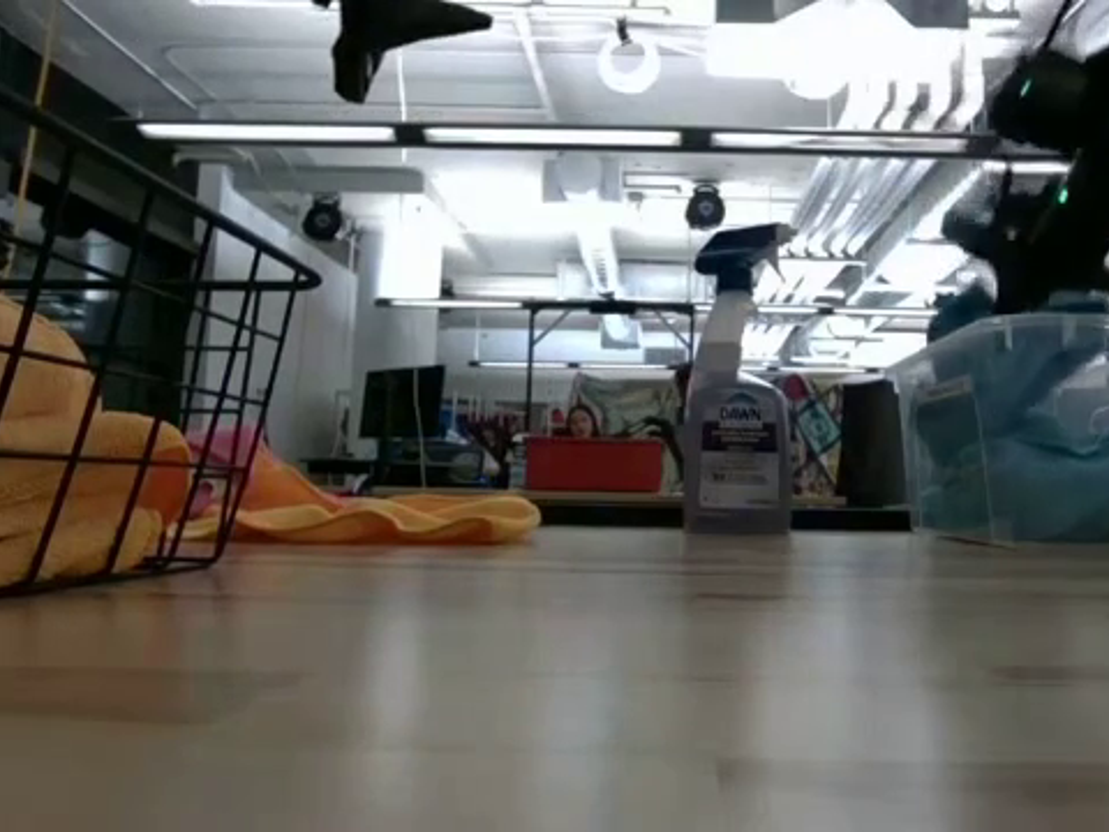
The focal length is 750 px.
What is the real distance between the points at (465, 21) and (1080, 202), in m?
0.440
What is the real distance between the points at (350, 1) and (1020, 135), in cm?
48.7
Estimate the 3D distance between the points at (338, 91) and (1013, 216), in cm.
51.0
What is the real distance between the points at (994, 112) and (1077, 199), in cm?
10.4
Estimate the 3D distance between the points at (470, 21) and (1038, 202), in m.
0.430
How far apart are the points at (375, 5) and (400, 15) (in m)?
0.021
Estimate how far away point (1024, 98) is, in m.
0.563
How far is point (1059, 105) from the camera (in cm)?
54.3
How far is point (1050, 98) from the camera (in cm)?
54.9
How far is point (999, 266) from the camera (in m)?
0.539
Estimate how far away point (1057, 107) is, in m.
0.545
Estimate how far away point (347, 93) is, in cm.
51.3
